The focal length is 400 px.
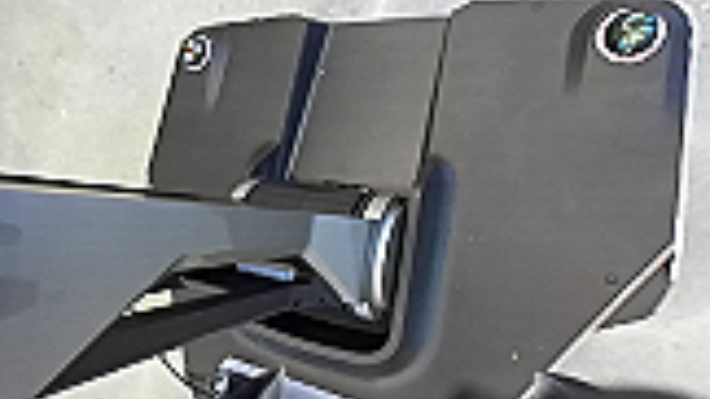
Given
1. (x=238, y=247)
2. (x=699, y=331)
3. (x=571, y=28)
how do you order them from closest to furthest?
(x=238, y=247) < (x=571, y=28) < (x=699, y=331)

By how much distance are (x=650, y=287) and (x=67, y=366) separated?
1.385 ft

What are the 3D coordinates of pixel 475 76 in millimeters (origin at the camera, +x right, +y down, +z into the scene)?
(129, -131, 424)

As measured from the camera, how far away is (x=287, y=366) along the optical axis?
0.442m

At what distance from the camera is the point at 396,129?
1.597 ft

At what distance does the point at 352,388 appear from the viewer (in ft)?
1.310

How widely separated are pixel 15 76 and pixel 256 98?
1.170m

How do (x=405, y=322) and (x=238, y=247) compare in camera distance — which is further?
(x=405, y=322)

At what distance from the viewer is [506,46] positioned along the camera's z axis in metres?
0.419

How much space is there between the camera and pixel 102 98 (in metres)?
1.070

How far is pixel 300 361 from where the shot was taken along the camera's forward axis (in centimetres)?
43.2

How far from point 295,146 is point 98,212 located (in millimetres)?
398

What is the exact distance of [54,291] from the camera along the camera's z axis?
0.130 metres

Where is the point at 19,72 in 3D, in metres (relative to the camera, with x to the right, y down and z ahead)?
(-1.031, -0.392, 1.214)

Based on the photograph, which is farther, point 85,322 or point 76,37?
point 76,37

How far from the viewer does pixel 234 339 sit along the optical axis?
1.583 ft

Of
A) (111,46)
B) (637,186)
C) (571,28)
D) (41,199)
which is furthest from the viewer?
(111,46)

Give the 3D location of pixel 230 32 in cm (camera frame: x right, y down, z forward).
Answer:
(-18.1, -24.2, 57.6)

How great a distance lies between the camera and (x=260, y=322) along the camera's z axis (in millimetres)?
452

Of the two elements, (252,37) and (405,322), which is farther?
(252,37)

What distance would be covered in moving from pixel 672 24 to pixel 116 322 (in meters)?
0.485

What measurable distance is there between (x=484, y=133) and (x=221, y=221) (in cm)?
30.2

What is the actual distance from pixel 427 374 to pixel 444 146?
0.752ft
